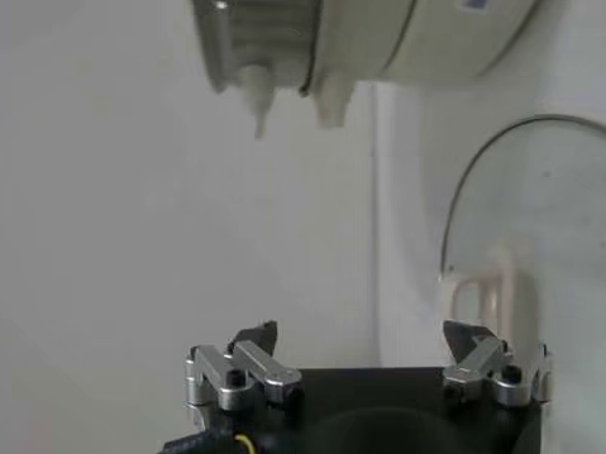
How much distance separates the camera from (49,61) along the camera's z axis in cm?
60.5

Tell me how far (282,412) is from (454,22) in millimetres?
253

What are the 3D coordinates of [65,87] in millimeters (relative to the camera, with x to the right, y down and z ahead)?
(-333, -195, 612)

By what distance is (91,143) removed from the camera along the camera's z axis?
0.629 meters

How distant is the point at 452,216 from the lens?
15.71 inches

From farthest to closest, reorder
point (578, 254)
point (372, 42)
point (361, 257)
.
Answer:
point (361, 257) > point (372, 42) > point (578, 254)

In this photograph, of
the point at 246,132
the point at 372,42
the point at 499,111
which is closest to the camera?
the point at 372,42

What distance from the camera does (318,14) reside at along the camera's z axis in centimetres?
25.1

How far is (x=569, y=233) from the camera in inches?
9.45

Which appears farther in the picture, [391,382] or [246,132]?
[246,132]

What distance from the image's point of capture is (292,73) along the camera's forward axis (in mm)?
307

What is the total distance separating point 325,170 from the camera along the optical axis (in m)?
0.667

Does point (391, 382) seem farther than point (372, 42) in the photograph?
No

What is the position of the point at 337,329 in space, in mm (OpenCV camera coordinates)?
(60, 176, 710)

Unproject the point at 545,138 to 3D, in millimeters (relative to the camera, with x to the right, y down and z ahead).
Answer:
(158, -58, 257)

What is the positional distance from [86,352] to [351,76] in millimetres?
614

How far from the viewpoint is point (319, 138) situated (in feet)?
2.159

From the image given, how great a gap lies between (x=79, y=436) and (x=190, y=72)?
23.96 inches

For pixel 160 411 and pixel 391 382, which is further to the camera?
pixel 160 411

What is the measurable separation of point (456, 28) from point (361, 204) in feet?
1.389

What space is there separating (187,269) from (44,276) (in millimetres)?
208

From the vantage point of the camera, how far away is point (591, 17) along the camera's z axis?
21.8 centimetres

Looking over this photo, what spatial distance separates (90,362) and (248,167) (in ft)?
1.309
